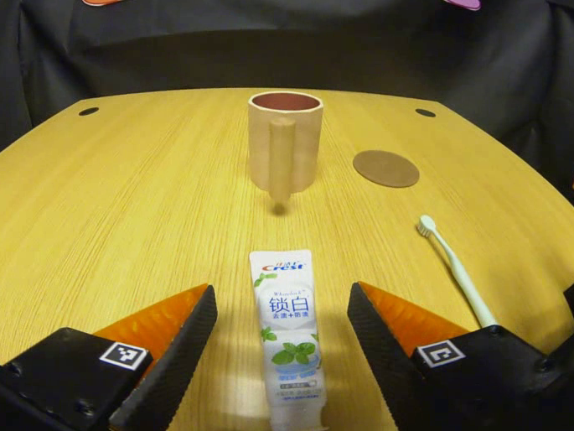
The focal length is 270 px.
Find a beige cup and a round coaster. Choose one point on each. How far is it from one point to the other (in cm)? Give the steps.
Beige cup: at (289, 132), depth ≈ 20.3 cm
Round coaster: at (382, 166), depth ≈ 32.0 cm
Offset in the image plane ≈ 12.1 cm
Depth offset = 32.0 − 20.3 = 11.7 cm
Distance = √(offset in the image plane² + depth offset²) = √(12.1² + 11.7²) = 16.8 cm
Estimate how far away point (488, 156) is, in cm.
37.7
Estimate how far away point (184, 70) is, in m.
0.585
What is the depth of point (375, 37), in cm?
55.7
